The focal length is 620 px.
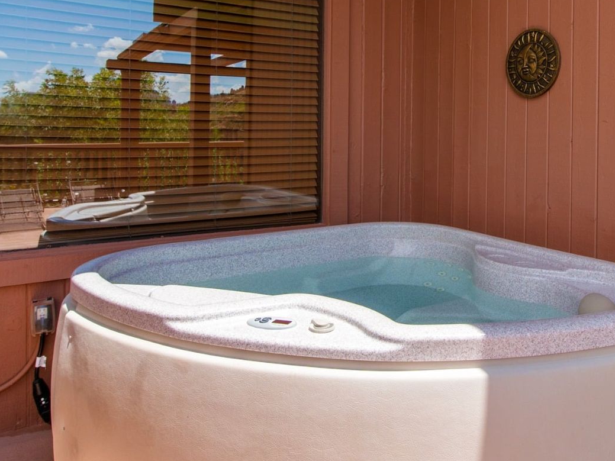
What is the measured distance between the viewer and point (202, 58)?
272cm

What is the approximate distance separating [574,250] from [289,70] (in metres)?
1.54

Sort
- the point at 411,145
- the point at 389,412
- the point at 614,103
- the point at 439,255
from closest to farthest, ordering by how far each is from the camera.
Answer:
the point at 389,412 → the point at 614,103 → the point at 439,255 → the point at 411,145

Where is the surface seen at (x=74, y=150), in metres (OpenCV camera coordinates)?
(-0.87, -0.31, 2.50)

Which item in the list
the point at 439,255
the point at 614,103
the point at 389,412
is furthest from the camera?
the point at 439,255

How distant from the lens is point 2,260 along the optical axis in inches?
92.5

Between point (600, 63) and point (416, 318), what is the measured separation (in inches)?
44.9

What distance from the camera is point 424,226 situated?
2637mm

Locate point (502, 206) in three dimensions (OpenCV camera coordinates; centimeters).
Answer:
(86, -11, 265)

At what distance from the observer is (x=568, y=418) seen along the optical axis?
121cm

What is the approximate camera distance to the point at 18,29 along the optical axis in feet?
7.75

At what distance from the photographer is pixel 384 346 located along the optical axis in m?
1.21

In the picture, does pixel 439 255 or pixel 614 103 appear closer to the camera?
pixel 614 103

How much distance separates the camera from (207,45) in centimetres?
273

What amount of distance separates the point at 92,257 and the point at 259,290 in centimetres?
67

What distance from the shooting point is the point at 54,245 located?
2478 millimetres

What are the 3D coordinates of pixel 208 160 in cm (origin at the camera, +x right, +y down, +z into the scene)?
(-42, -31, 278)

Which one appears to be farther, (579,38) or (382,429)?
(579,38)

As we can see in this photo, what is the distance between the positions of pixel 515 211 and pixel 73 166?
178cm

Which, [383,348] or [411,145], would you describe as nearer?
[383,348]

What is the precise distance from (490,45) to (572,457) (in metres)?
1.97

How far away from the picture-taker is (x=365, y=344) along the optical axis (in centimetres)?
123

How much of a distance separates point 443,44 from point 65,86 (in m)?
1.69
